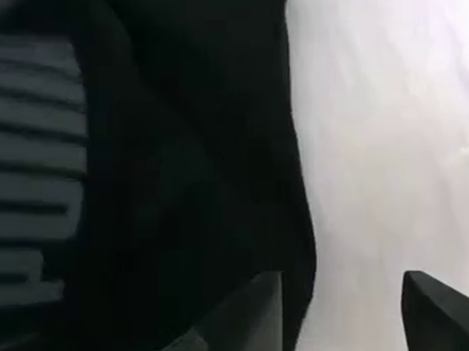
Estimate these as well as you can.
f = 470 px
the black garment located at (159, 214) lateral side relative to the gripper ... Left.
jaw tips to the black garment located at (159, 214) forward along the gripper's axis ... 7 cm.
